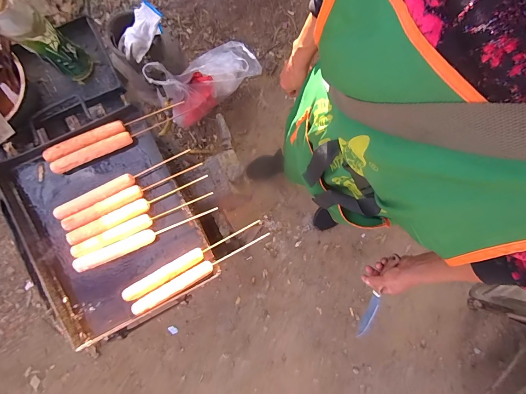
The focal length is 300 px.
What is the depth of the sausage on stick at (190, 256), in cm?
59.8
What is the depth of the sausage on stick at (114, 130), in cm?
61.4
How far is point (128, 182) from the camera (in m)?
0.600
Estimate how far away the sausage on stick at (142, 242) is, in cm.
60.1
